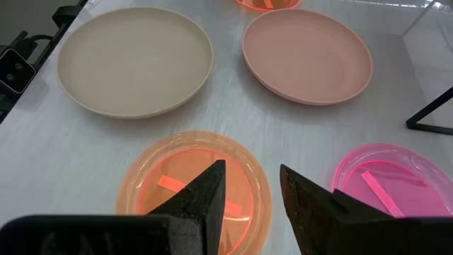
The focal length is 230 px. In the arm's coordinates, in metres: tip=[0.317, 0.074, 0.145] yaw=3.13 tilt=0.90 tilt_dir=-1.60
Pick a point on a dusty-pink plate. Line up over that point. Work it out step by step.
Dusty-pink plate: at (307, 56)
Spot straight below the gripper: (235, 220)
Gap right in the picture ≈ 0.115 m
Gap up in the picture ≈ 0.241 m
Picture right, in the arm's axes = (cos(yaw), sin(yaw)) = (cos(3.13), sin(3.13)) = (-1.000, 0.012)
Picture up, in the arm's axes = (-sin(yaw), cos(yaw)) = (-0.012, -1.000)
Move = gap right · picture right + gap up · picture up = 0.115 · (-1.000, 0.012) + 0.241 · (-0.012, -1.000) = (-0.118, -0.240) m
Target = tip + move = (0.317, 0.074) + (-0.118, -0.240) = (0.199, -0.166) m
Distance to move = √((-0.118)² + (-0.240)²) = 0.267 m
Lined up before the move (within 0.02 m)? 0.267 ≥ 0.02, so no
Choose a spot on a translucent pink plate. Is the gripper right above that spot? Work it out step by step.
Translucent pink plate: at (386, 176)
Spot straight below the gripper: (235, 220)
Gap right in the picture ≈ 0.179 m
Gap up in the picture ≈ 0.052 m
Picture right, in the arm's axes = (cos(yaw), sin(yaw)) = (cos(3.13), sin(3.13)) = (-1.000, 0.012)
Picture up, in the arm's axes = (-sin(yaw), cos(yaw)) = (-0.012, -1.000)
Move = gap right · picture right + gap up · picture up = 0.179 · (-1.000, 0.012) + 0.052 · (-0.012, -1.000) = (-0.180, -0.050) m
Target = tip + move = (0.317, 0.074) + (-0.180, -0.050) = (0.137, 0.024) m
Distance to move = √((-0.180)² + (-0.050)²) = 0.187 m
Lined up (within 0.02 m)? 0.187 ≥ 0.02, so no
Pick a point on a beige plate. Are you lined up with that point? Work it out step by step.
Beige plate: at (136, 56)
Spot straight below the gripper: (235, 220)
Gap right in the picture ≈ -0.138 m
Gap up in the picture ≈ 0.214 m
Picture right, in the arm's axes = (cos(yaw), sin(yaw)) = (cos(3.13), sin(3.13)) = (-1.000, 0.012)
Picture up, in the arm's axes = (-sin(yaw), cos(yaw)) = (-0.012, -1.000)
Move = gap right · picture right + gap up · picture up = -0.138 · (-1.000, 0.012) + 0.214 · (-0.012, -1.000) = (0.135, -0.216) m
Target = tip + move = (0.317, 0.074) + (0.135, -0.216) = (0.452, -0.142) m
Distance to move = √(0.135² + (-0.216)²) = 0.255 m
Lined up (within 0.02 m)? 0.255 ≥ 0.02, so no
